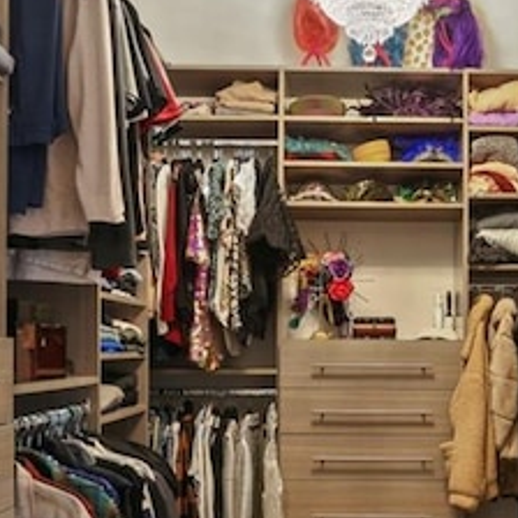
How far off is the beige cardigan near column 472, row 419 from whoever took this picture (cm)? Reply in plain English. Measured from the camera, the beige cardigan near column 472, row 419 is 282.8 cm away.
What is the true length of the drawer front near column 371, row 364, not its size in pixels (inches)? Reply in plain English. Along its longest axis, the drawer front near column 371, row 364 measures 23.4 in.
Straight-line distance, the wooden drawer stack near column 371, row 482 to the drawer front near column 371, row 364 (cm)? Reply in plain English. The Euclidean distance from the wooden drawer stack near column 371, row 482 to the drawer front near column 371, row 364 measures 40.0 cm.
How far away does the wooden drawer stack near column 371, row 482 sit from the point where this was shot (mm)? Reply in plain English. In this image, the depth of the wooden drawer stack near column 371, row 482 is roughly 2930 mm.
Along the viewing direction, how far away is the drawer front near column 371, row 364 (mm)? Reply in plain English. The z-distance from the camera to the drawer front near column 371, row 364 is 2923 mm.
